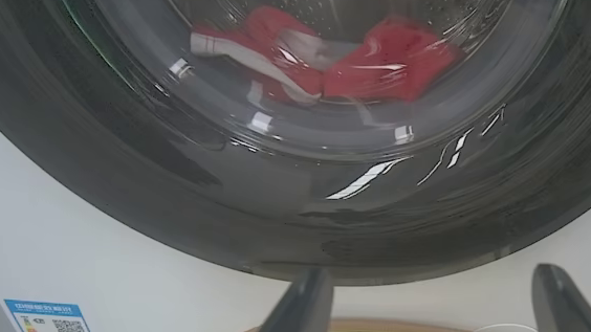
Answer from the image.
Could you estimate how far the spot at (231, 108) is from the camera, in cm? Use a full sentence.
From the lens, the spot at (231, 108) is about 40.9cm away.
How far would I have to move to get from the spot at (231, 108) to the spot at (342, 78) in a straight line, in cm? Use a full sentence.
The segment joining the spot at (231, 108) and the spot at (342, 78) has a length of 9.4cm.
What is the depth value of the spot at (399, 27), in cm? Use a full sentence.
The depth of the spot at (399, 27) is 40.9cm.
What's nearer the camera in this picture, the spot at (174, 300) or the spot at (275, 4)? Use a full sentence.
Between the spot at (174, 300) and the spot at (275, 4), the one more in the foreground is the spot at (275, 4).
